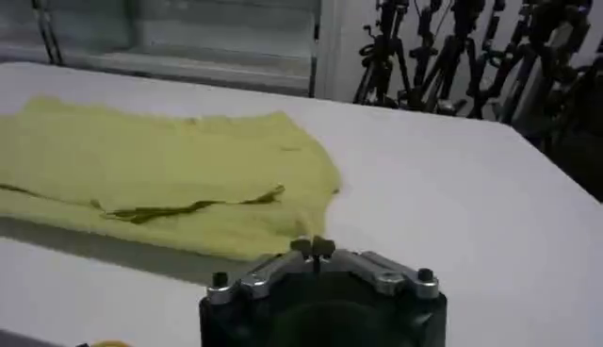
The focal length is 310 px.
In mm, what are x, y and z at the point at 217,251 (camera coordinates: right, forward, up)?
(-71, 253, -58)

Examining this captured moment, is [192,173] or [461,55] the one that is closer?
[192,173]

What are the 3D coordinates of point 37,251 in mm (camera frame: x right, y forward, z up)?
(-217, 250, -58)

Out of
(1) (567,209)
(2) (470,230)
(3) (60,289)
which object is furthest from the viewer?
(1) (567,209)

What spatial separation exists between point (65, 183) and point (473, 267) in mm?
418

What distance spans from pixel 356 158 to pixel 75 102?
0.523 m

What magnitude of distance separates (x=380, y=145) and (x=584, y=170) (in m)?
0.737

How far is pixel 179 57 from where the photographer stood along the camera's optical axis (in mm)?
1331

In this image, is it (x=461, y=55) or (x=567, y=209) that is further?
(x=461, y=55)

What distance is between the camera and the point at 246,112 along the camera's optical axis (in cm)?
57.9

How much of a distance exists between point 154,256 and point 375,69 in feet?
3.532

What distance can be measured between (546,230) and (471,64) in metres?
1.090

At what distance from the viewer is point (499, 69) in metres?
1.264

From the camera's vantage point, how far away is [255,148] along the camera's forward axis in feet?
1.433

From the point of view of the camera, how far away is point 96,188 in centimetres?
33.0

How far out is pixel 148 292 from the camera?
0.224 meters

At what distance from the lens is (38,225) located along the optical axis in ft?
0.911

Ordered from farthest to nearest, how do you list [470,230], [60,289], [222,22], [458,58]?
[222,22] > [458,58] > [470,230] > [60,289]

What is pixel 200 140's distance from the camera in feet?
1.455

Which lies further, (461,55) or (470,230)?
(461,55)

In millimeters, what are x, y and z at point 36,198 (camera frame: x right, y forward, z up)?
(-273, 313, -19)

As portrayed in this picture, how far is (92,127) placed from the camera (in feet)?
1.478

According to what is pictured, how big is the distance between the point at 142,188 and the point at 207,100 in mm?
339
